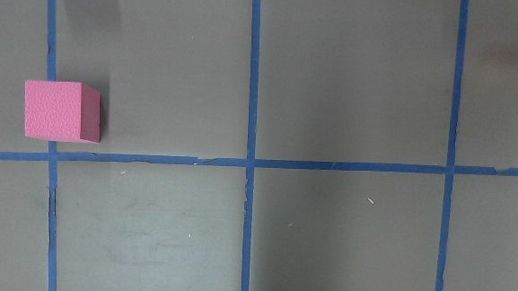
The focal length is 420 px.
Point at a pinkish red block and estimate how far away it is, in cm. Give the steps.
Position in the image: (59, 109)
Edges: (24, 110), (100, 113)
Size in pixels = sqrt((100 - 24)^2 + (113 - 110)^2) = 76 px
Real size ≈ 8.1 cm
Distance from the camera = focal length * real size / size in pixels = 420 * 8.1 / 76 = 44.8 cm
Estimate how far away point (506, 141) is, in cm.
50.0
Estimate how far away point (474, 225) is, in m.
0.512
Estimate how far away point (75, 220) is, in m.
0.515
